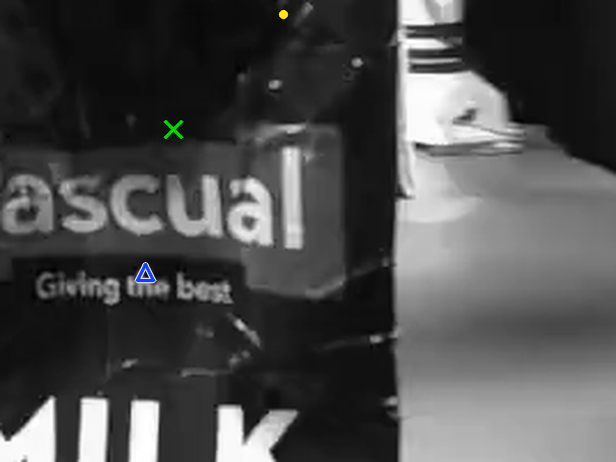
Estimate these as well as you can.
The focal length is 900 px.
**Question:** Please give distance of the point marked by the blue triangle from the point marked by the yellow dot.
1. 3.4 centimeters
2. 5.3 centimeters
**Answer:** 1

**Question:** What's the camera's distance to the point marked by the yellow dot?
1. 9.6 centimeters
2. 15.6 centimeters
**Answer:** 1

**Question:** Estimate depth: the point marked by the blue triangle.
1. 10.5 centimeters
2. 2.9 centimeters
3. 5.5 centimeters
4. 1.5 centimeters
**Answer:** 1

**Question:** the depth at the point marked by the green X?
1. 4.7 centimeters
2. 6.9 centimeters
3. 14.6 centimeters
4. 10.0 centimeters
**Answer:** 4

